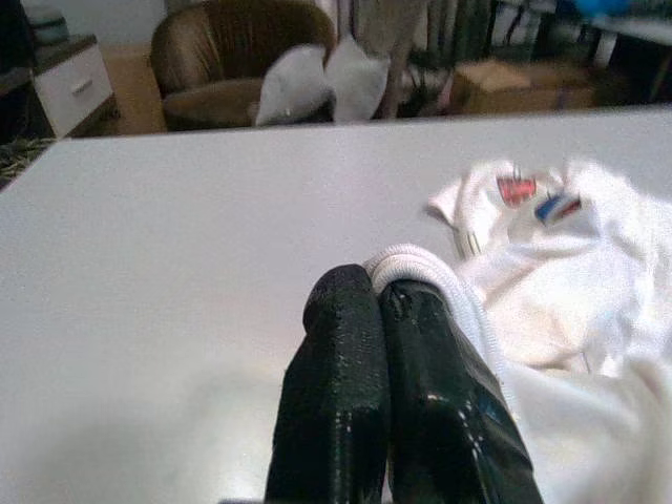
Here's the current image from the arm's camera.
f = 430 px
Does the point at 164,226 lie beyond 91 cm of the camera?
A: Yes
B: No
B
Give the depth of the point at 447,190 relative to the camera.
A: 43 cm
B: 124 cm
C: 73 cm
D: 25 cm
A
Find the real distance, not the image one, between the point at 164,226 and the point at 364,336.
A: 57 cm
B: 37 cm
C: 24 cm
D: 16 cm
B
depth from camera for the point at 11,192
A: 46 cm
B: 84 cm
A
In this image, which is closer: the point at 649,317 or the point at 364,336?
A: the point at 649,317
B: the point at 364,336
B
